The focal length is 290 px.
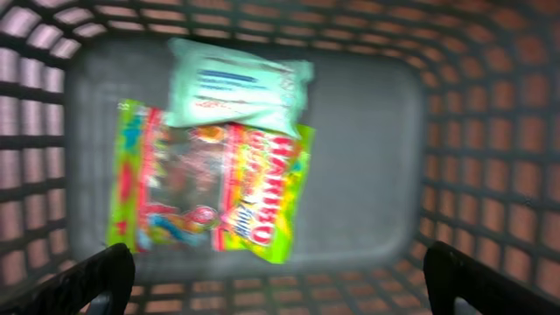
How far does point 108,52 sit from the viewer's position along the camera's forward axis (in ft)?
0.825

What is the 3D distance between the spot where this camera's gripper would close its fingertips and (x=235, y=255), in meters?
0.205

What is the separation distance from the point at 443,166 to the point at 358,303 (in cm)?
16.0

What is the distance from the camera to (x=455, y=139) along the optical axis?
0.276m

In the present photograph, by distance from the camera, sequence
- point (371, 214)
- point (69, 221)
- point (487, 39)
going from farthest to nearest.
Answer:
point (371, 214) > point (69, 221) > point (487, 39)

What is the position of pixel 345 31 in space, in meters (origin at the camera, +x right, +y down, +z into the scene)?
(0.055, -0.109, 0.243)

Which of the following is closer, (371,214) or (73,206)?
(73,206)

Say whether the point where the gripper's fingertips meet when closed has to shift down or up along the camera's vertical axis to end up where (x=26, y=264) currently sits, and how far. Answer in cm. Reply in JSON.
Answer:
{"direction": "down", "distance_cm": 4.3}

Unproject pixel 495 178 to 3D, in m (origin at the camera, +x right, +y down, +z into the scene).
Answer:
(0.184, 0.018, 0.240)

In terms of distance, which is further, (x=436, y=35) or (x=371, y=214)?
(x=371, y=214)

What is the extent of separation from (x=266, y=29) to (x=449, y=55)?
0.564 feet

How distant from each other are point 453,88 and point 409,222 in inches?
5.94

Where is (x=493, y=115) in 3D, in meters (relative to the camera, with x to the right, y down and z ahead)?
(0.183, -0.037, 0.242)

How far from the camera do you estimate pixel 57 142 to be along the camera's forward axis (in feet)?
0.768

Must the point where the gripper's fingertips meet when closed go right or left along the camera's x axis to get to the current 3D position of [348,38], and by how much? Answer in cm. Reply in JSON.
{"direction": "right", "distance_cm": 6.3}

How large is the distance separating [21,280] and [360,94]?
0.325 m

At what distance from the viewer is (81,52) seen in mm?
243

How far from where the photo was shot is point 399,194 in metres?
0.322

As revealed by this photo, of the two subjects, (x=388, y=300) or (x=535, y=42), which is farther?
(x=388, y=300)

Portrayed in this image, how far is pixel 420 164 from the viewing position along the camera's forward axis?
0.316m

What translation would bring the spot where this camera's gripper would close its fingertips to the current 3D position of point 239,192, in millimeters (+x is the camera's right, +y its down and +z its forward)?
(-37, -2, 166)

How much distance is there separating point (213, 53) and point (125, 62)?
83mm

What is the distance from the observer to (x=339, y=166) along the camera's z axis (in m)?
0.306

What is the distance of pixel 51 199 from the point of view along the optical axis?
0.743 feet

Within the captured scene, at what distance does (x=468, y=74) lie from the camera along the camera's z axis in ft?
0.842

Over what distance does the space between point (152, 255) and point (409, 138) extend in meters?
0.294

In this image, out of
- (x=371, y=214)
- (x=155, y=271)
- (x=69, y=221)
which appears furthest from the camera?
(x=371, y=214)
